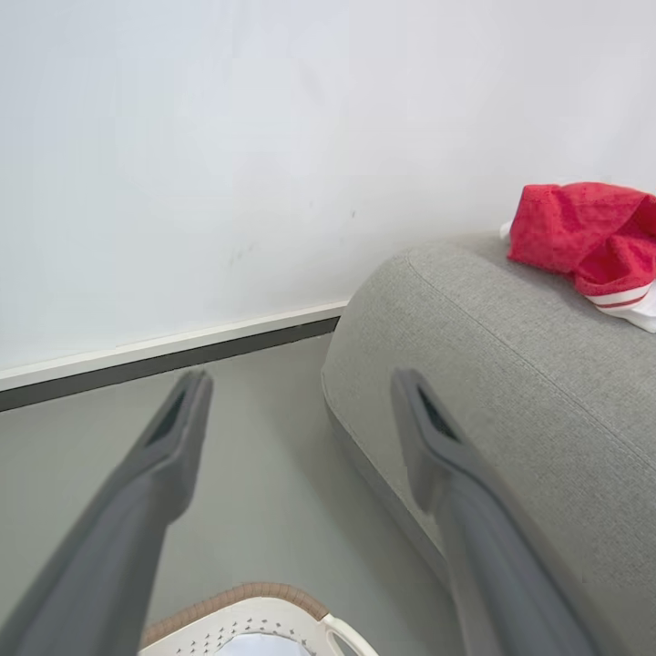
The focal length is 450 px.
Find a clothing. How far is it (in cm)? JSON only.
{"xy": [628, 240], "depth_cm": 38.7}
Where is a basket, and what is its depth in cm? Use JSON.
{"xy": [245, 596], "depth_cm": 36.7}
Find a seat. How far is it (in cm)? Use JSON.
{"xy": [573, 437], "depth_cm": 35.2}
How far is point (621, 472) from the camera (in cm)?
32.9
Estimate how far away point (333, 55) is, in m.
0.53
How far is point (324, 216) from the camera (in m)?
0.70
